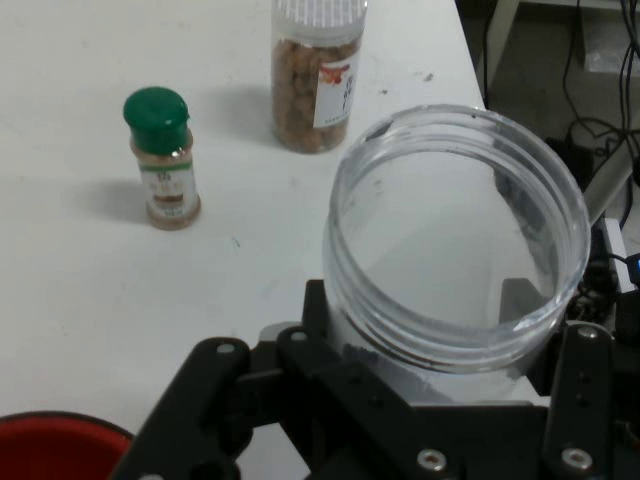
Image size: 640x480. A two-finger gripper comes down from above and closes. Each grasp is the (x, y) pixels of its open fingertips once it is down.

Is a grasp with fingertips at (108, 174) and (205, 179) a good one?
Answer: No

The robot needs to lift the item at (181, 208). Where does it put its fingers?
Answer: [[112, 150], [210, 136]]

